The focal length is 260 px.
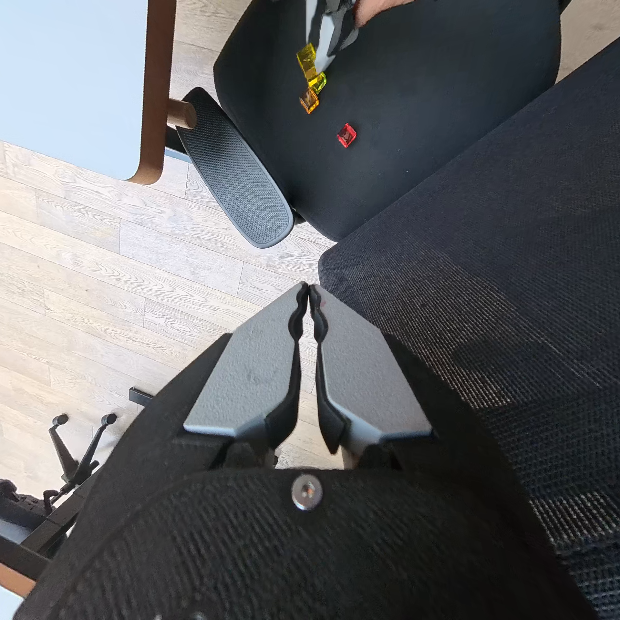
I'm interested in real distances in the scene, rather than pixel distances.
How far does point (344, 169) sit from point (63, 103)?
1.334 ft

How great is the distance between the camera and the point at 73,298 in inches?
53.01

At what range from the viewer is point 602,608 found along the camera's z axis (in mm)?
72

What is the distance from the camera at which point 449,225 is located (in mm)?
226

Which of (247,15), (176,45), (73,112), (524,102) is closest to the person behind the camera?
(73,112)

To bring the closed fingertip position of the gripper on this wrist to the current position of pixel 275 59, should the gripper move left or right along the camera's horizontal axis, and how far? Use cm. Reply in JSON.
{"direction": "left", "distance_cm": 6.2}

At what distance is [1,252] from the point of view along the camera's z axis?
4.431ft

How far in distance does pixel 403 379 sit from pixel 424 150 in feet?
1.79

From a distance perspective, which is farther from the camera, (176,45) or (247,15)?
(176,45)

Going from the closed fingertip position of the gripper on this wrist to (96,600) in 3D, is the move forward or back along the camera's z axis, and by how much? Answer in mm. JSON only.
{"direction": "back", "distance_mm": 114}

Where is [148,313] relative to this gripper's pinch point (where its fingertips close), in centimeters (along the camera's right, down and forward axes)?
(-79.4, 3.3, 112.6)

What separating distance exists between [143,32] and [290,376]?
328mm

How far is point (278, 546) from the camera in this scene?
0.04 metres

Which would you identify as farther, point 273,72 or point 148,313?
point 148,313

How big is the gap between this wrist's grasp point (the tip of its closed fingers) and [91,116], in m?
0.30

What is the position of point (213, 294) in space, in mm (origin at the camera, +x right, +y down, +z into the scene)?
(-435, -72, 1173)

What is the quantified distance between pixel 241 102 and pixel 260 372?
59.6 centimetres

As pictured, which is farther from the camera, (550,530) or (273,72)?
(273,72)

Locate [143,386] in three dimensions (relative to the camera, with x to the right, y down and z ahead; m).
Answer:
(-0.917, 0.419, 1.433)

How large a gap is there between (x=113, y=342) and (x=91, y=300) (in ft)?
0.78

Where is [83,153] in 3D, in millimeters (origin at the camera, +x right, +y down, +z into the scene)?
(-235, -162, 269)

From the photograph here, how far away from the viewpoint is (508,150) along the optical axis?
249mm

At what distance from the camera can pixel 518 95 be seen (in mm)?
428

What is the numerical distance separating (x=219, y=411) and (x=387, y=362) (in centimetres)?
5.2

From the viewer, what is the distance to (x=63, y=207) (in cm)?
119.4

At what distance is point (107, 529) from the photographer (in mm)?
48

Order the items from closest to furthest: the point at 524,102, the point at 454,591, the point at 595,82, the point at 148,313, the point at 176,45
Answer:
1. the point at 454,591
2. the point at 595,82
3. the point at 524,102
4. the point at 176,45
5. the point at 148,313
